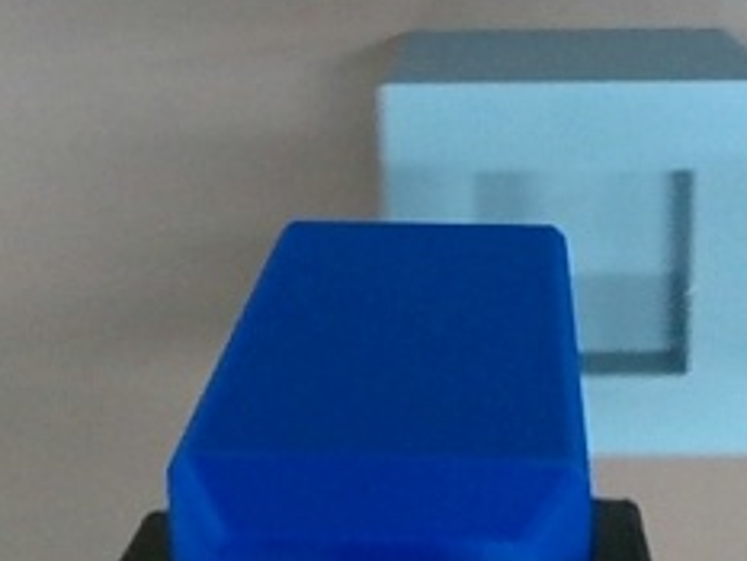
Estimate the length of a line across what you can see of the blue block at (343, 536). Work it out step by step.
Actual size ~ 4.5 cm
Endpoints: (174, 536), (588, 536)
Apparent size = 588 - 174 = 414 px
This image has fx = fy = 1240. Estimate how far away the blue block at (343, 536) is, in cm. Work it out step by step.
Depth = focal length * actual size / apparent size = 1240 * 4.5 / 414 = 13.5 cm
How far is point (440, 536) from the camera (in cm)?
13.1
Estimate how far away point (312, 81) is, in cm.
35.0
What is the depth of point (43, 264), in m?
0.363
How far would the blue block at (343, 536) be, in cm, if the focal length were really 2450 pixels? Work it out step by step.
Depth = focal length * actual size / apparent size = 2450 * 4.5 / 414 = 26.6 cm
